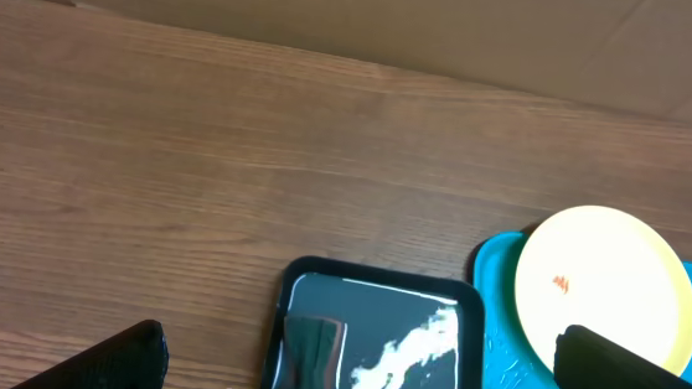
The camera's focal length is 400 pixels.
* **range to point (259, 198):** 43.1cm
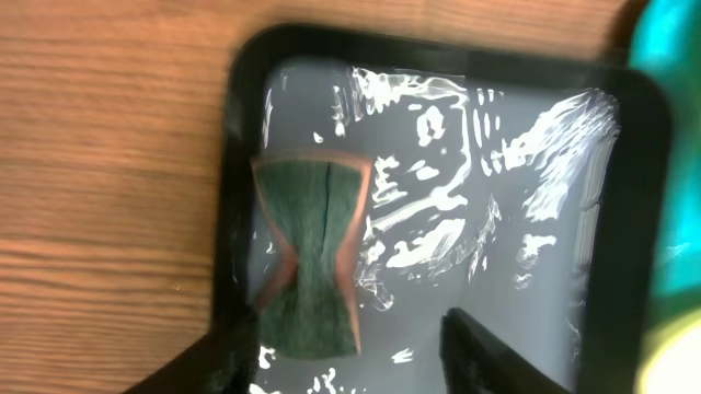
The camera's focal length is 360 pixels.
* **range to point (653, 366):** 19.5cm
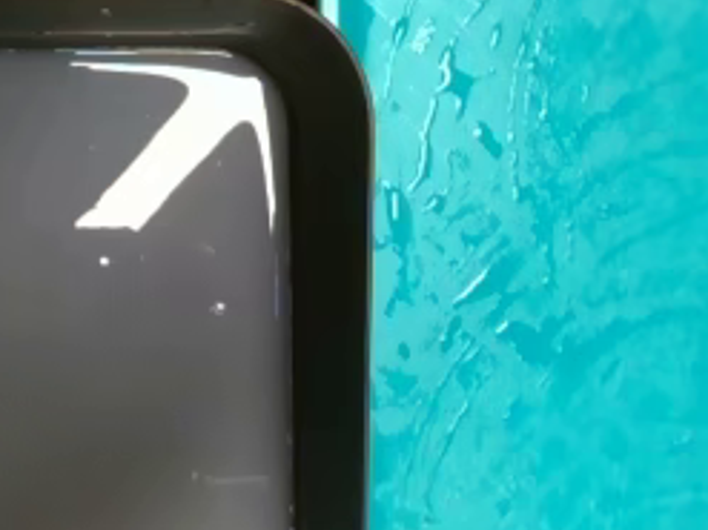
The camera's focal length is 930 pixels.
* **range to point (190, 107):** 20.9cm
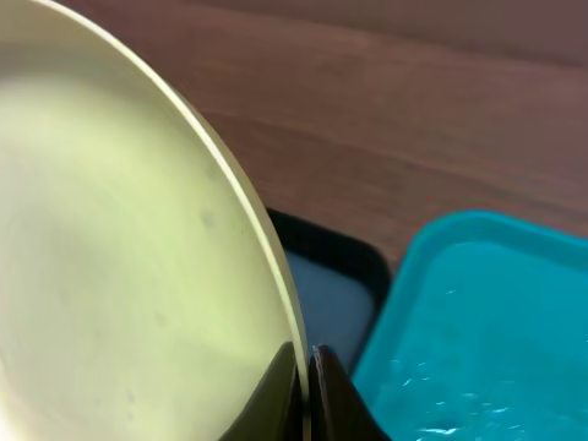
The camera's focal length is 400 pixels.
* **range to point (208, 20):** 48.1cm
